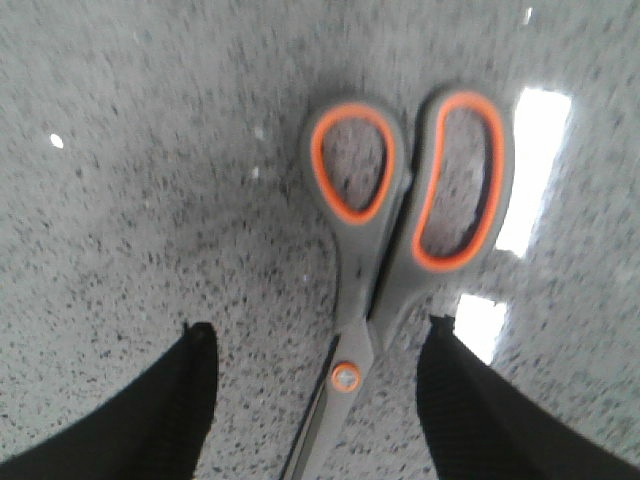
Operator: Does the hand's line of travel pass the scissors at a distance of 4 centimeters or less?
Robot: Yes
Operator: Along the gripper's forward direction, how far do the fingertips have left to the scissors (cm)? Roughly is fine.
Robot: 7
